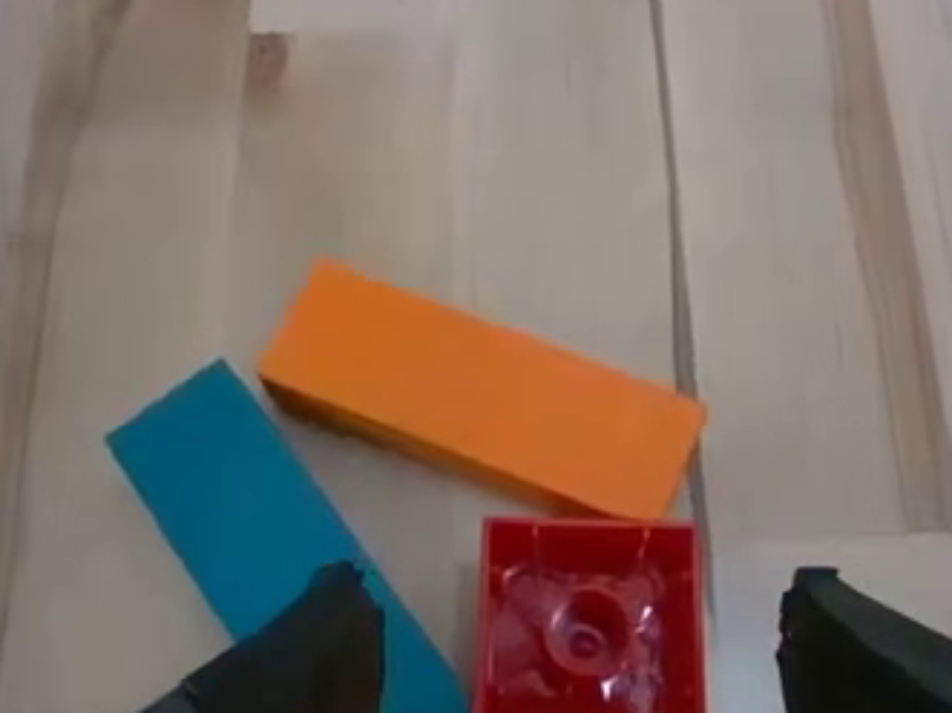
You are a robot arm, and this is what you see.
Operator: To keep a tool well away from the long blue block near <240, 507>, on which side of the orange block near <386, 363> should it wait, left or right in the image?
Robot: Right
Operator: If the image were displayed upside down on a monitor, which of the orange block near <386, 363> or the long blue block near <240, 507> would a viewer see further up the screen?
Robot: The long blue block
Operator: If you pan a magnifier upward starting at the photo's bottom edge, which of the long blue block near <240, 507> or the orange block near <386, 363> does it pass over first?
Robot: The long blue block
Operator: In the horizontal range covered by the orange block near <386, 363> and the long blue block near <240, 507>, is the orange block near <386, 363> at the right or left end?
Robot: Right
